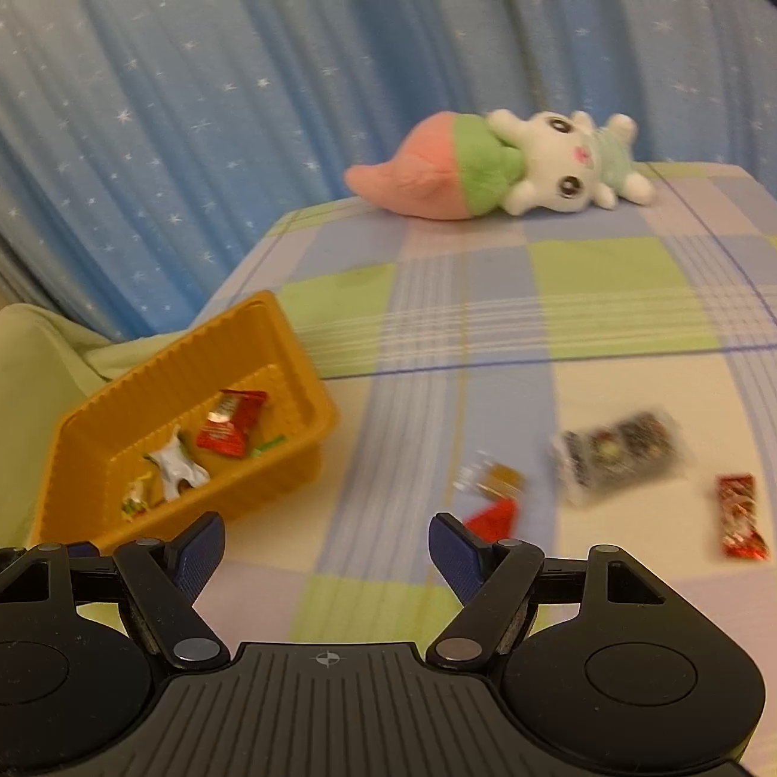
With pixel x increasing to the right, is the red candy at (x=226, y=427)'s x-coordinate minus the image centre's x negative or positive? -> Negative.
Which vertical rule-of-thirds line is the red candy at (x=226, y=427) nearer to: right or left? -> Left.
